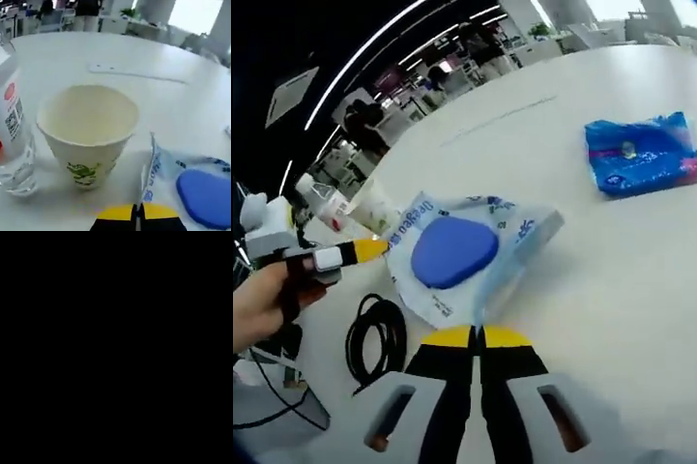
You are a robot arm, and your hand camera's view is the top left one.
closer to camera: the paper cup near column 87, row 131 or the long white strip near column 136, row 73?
The paper cup, I think.
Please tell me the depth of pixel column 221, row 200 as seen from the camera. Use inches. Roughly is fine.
Approximately 5in.
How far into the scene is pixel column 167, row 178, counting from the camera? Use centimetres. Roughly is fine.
It's about 14cm away.
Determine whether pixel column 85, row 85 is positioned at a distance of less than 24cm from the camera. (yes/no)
Yes.
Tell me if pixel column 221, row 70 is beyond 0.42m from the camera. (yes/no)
Yes.
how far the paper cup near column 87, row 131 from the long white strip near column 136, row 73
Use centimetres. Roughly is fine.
It comes to 28cm.
